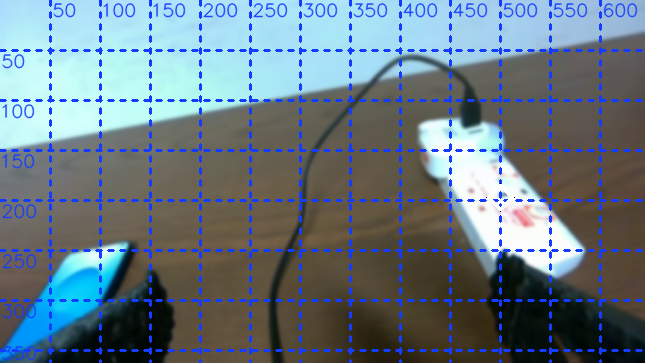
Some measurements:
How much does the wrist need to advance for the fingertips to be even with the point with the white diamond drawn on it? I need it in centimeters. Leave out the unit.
16.7
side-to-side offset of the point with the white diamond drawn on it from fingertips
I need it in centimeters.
right by 14.8
